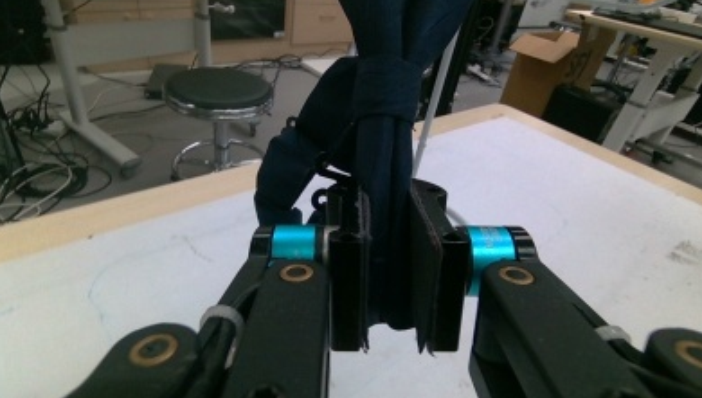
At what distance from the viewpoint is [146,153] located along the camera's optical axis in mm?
1536

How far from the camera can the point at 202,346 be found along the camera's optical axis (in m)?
0.057

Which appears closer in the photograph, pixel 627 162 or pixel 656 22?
pixel 627 162

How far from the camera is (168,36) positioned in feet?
5.540

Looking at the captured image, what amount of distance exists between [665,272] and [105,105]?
2126mm

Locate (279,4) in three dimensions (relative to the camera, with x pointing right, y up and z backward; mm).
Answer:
(-488, 1334, -2648)

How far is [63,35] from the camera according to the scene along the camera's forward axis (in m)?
1.348

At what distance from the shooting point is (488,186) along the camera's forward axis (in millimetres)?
444

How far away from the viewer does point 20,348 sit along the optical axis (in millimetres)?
215

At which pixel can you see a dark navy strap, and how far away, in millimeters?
(391, 110), 90 millimeters

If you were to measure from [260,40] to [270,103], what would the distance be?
1769mm

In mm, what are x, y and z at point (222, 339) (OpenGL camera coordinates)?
(-20, -22, -61)

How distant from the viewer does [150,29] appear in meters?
1.615

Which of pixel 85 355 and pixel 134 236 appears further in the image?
pixel 134 236

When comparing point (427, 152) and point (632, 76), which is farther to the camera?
point (632, 76)

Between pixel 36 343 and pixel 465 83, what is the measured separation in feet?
10.324

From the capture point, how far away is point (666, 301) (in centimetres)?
33.0

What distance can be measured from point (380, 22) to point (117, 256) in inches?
10.50
